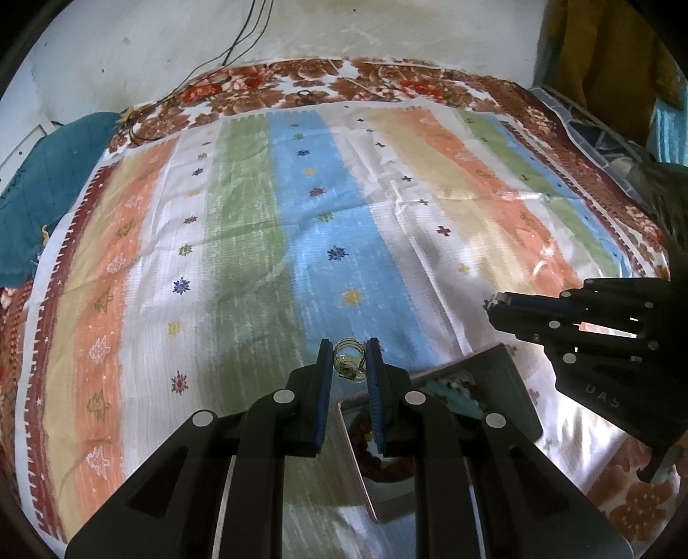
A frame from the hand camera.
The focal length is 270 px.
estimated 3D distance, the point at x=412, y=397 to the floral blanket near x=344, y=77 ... 86.2 cm
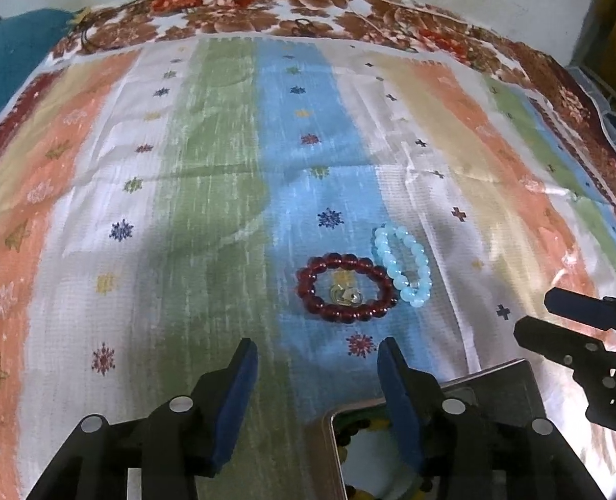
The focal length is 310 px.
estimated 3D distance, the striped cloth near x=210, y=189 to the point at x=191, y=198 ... 2.0 cm
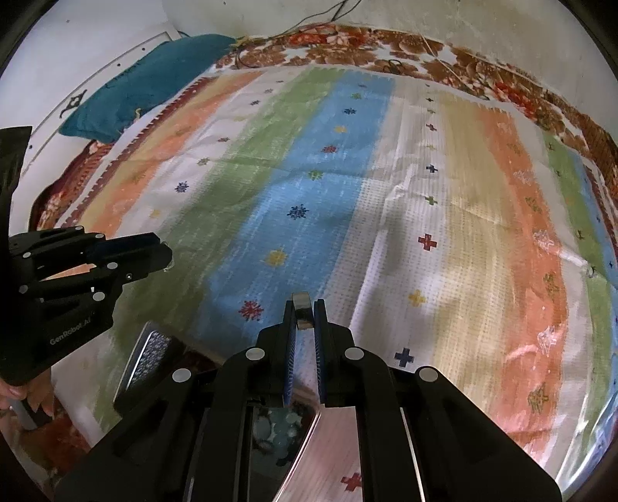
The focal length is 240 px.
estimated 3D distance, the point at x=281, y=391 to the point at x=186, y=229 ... 25.7 cm
